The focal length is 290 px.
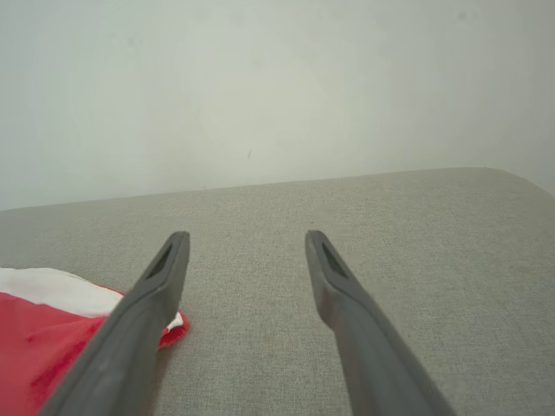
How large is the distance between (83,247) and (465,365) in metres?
0.41

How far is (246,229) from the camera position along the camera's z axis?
0.35 meters

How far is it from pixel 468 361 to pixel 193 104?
0.55 m

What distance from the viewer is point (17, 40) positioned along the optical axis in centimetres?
51.0

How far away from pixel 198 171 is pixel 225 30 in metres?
0.28

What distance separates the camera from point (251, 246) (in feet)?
1.06

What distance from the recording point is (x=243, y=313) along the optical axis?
0.823 ft

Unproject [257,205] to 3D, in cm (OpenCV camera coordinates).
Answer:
(-2.8, -0.3, 40.6)

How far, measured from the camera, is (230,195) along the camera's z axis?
446mm

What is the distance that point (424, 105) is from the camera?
0.54 meters

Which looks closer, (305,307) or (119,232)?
(305,307)

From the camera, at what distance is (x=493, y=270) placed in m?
0.27

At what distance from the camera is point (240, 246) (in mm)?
324

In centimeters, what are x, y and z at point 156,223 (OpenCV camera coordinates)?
(-16.5, 2.1, 38.6)

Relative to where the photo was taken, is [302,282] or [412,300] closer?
[412,300]

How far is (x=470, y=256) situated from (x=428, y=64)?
36.8 cm

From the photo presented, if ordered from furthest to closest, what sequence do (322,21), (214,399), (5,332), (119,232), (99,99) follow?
(99,99), (322,21), (119,232), (5,332), (214,399)

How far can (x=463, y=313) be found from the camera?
0.24 m

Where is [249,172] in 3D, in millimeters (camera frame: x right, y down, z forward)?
(-61, -77, 625)

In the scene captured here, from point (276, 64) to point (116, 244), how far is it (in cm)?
39.6

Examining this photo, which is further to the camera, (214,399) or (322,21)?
(322,21)

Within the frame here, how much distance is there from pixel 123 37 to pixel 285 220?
45.8 centimetres

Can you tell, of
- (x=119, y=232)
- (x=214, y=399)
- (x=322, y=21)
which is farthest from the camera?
(x=322, y=21)
